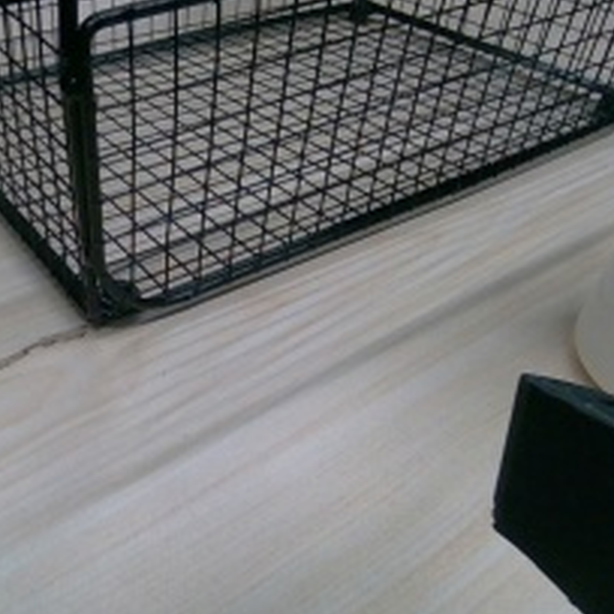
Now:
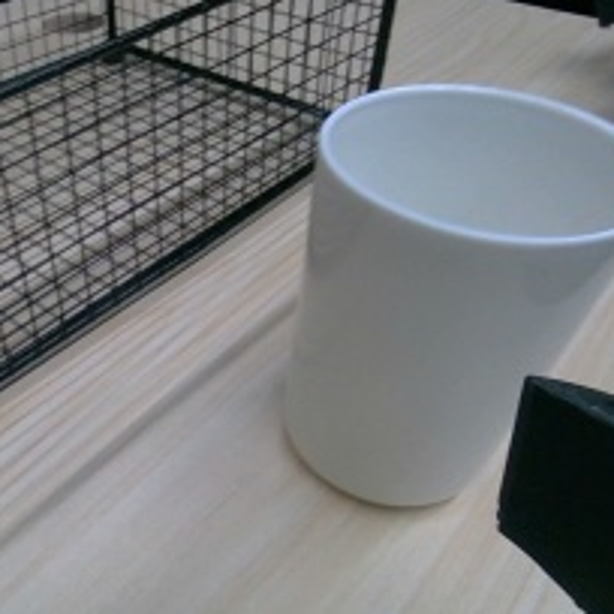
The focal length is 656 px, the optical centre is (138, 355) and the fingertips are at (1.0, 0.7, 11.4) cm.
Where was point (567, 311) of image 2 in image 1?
out of view
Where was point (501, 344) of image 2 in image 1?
out of view
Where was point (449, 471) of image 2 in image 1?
out of view
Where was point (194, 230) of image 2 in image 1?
[459, 172]
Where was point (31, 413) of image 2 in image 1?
[301, 299]
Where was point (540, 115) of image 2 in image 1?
out of view
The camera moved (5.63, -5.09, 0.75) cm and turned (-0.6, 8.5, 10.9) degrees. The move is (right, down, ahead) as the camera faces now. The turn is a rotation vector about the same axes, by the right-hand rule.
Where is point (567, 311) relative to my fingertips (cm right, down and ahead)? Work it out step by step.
Match in image 1: out of view, so can't triangulate
Estimated depth ≈ 13.9 cm
Right of the camera = (x − centre x) × depth ÷ focal length = (567 − 138) × 13.9 ÷ 656 = 9.1 cm
Down from the camera = (y − centre y) × depth ÷ focal length = (311 − 355) × 13.9 ÷ 656 = -0.9 cm
Offset = (right, down, depth) − fingertips = (9.1, -0.9, 13.9) − (1.0, 0.7, 11.4) = (8.1, -1.6, 2.5) cm
Between the fingers? no
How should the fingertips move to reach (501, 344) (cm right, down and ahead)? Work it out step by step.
Match in image 1: out of view, so can't triangulate
Estimated depth ≈ 14.3 cm
Right of the camera = (x − centre x) × depth ÷ focal length = (501 − 138) × 14.3 ÷ 656 = 7.9 cm
Down from the camera = (y − centre y) × depth ÷ focal length = (344 − 355) × 14.3 ÷ 656 = -0.2 cm
Offset = (right, down, depth) − fingertips = (7.9, -0.2, 14.3) − (1.0, 0.7, 11.4) = (6.9, -0.9, 2.9) cm
Between the fingers? no
